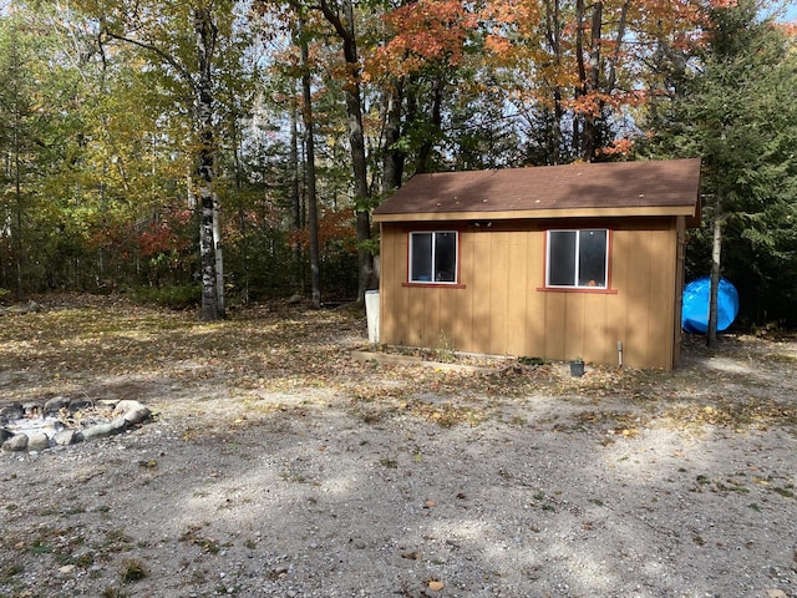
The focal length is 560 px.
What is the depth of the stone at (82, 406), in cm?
554.7
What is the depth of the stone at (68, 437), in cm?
462.9
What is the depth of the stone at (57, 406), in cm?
545.3
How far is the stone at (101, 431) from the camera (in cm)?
481.6
